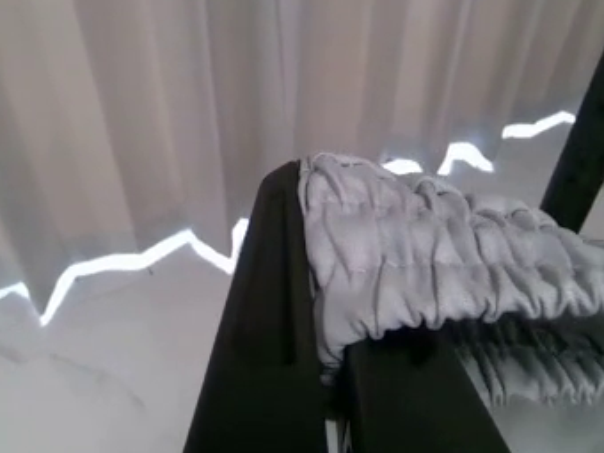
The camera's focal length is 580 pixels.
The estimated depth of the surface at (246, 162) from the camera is 1245 millimetres.
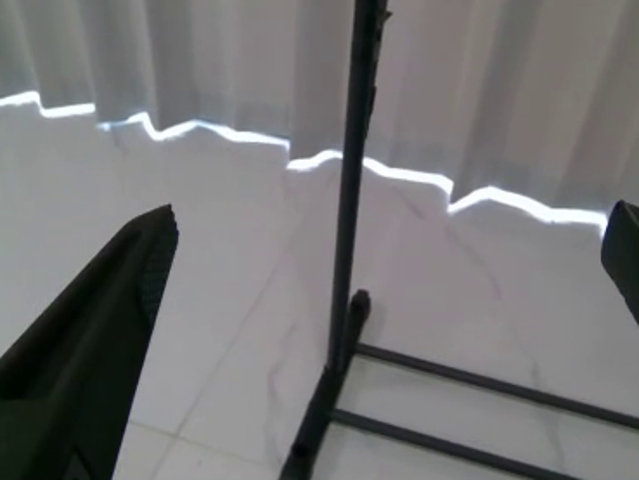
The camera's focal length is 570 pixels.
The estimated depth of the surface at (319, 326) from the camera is 1036 millimetres.
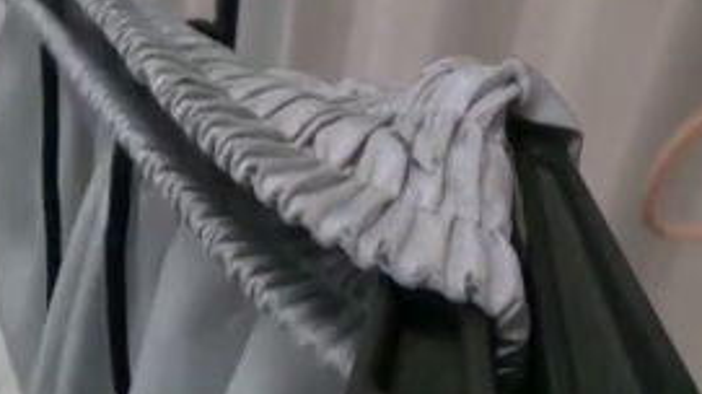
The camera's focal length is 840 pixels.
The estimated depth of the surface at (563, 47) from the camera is 1272 millimetres.
